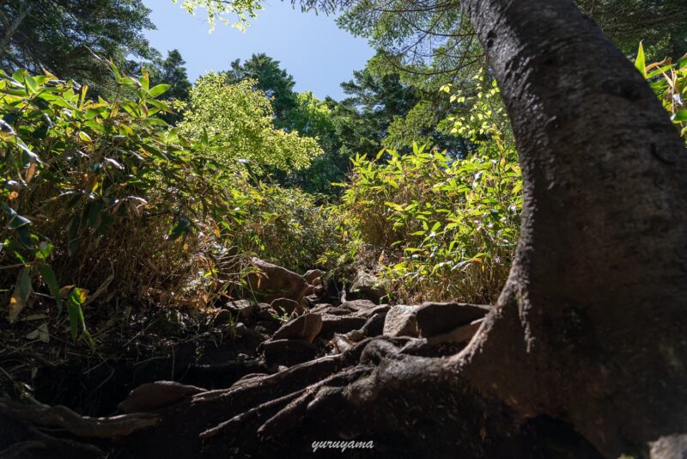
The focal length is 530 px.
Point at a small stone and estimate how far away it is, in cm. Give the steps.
Position in the image: (446, 316)
Opposite edges: (417, 321), (490, 309)
Span in the image = √((490 − 417)² + (321 − 309)²) = 74 px
Physical span ≈ 32.0 cm
Distance from the camera = focal length × physical span / span in the image = 530 × 32.0 / 74 = 229.2 cm
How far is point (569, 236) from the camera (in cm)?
166.5
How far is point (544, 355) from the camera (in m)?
1.74
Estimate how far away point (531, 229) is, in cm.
174.8
